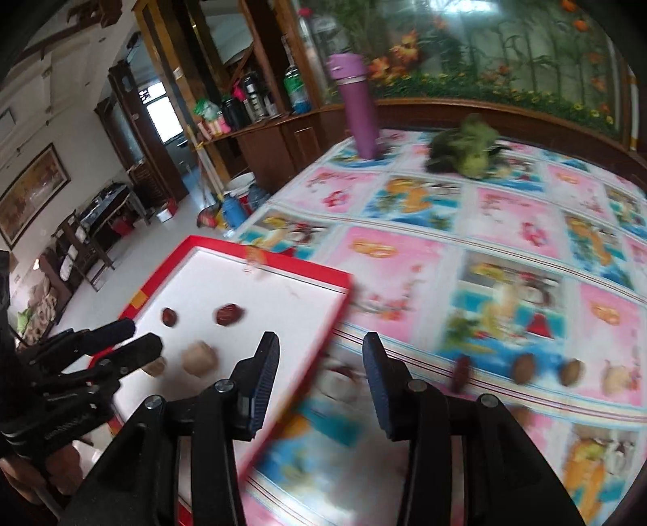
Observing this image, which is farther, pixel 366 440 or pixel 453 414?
pixel 366 440

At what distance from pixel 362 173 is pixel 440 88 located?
98.6cm

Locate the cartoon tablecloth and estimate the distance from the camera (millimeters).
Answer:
[404, 259], 252 millimeters

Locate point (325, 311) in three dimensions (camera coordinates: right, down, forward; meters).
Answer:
(0.005, 0.035, 0.229)

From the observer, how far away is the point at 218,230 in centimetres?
204.3

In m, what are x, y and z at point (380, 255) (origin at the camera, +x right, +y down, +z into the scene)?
(0.065, -0.019, 0.265)

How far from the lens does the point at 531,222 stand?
9.03 inches

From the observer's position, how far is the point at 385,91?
98.9cm

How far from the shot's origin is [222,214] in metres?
1.624

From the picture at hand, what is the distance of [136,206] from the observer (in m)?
2.791

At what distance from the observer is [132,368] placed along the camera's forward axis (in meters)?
0.112

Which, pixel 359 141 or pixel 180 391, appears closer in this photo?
pixel 180 391

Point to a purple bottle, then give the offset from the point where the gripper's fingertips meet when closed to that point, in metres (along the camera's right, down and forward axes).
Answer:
(358,109), offset (0.069, -0.342, 0.257)

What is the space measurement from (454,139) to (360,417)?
36.3cm

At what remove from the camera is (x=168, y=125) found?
11.701 ft

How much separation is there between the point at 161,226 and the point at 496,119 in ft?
11.122

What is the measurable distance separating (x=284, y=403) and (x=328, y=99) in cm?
150.2

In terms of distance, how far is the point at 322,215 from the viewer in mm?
350
